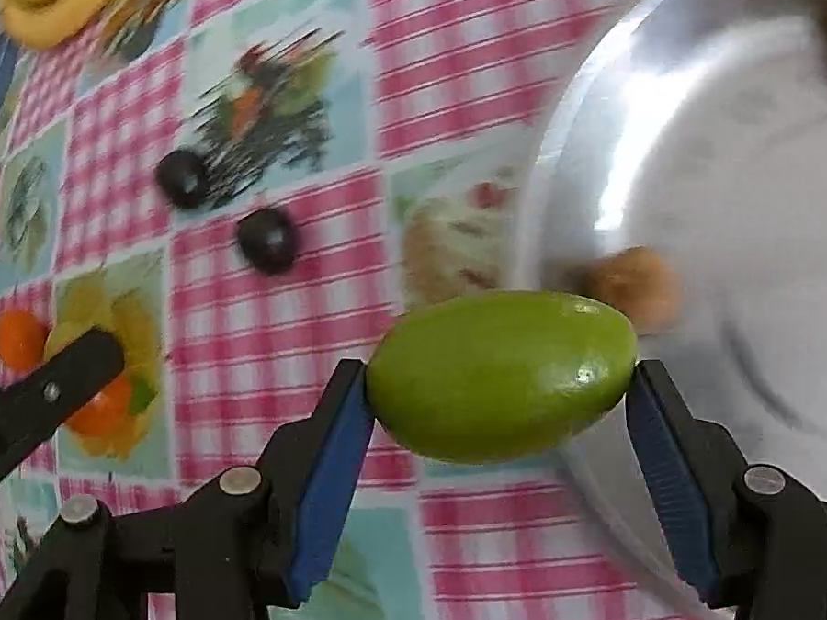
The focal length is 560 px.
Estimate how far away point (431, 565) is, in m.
0.173
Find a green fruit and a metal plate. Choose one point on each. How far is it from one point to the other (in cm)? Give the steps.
Green fruit: at (490, 377), depth ~ 10.5 cm
Metal plate: at (817, 204), depth ~ 16.8 cm
Offset across the image ~ 11.5 cm
Depth offset = 16.8 - 10.5 = 6.3 cm
Total distance = sqrt(offset across the image**2 + depth offset**2) = sqrt(11.5**2 + 6.3**2) = 13.1 cm
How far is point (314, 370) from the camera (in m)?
0.206
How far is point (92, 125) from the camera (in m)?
0.300
